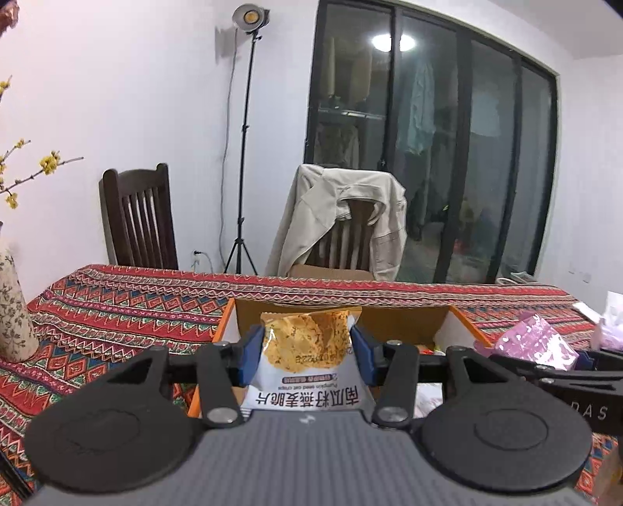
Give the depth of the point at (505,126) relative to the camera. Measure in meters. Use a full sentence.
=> Along the camera's viewing axis, the point at (505,126) is 1.80 metres out.
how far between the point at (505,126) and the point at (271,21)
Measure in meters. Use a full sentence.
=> A straight line from the point at (505,126) to the point at (271,21) would be 1.94 metres long.
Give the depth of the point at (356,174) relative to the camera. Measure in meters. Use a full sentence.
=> Measured from the camera, the point at (356,174) is 1.22 metres away.
